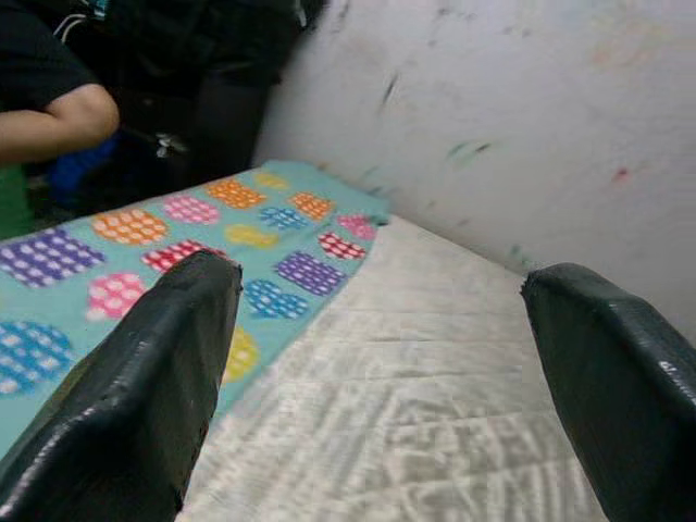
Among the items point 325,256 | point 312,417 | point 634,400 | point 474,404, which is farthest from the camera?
point 325,256

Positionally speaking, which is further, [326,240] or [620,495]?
[326,240]

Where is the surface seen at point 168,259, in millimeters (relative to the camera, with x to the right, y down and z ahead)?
(-318, 4, 788)

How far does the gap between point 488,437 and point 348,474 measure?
10.14 inches

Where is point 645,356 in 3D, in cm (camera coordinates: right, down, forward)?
(4.3, 1.4, 6.4)

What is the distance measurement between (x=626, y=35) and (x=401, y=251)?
2.562 ft

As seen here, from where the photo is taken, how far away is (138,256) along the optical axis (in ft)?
2.511

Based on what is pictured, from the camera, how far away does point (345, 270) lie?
38.49 inches

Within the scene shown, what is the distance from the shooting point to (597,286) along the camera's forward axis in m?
0.082

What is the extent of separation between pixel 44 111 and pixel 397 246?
2.830ft

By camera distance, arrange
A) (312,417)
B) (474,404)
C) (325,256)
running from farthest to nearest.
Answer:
(325,256)
(474,404)
(312,417)

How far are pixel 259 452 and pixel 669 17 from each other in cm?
131.2

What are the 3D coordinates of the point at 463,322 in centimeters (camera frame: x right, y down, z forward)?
(25.5, 14.2, 95.9)

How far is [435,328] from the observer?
896 millimetres

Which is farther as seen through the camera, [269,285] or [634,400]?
[269,285]

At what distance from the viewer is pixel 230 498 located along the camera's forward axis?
463 millimetres

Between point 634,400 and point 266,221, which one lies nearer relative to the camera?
point 634,400

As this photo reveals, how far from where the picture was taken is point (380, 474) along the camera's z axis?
55.0 centimetres

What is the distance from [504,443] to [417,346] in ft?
0.716

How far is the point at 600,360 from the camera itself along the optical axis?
73mm

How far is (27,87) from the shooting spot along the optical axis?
919mm

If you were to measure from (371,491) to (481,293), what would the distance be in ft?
2.295

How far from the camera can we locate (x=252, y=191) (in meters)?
1.155
